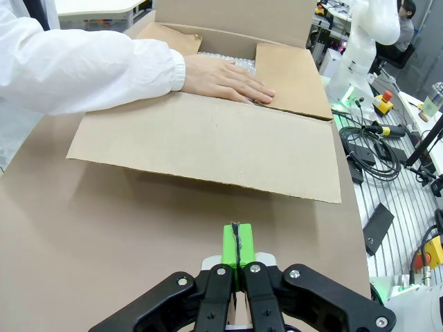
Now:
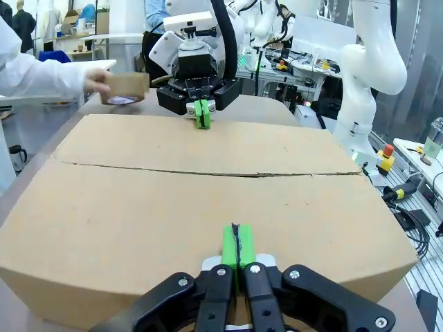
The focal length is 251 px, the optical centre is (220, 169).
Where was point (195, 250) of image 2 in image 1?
[204, 77]
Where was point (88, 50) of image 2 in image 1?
out of view
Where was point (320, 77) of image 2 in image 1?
hidden
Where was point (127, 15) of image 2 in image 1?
out of view
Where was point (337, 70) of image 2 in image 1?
hidden
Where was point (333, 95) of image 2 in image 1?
hidden
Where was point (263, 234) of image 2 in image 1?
[237, 78]
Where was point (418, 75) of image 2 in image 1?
out of view
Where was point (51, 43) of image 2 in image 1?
out of view
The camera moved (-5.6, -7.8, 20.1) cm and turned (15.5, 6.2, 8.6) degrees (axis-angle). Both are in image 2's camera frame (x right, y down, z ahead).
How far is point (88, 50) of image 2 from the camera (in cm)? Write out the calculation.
In image 1: out of view, so can't triangulate
Depth by eye ~ 302.9 cm
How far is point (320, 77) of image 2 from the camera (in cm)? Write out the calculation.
In image 1: hidden, so can't triangulate
Depth by eye ~ 213.5 cm
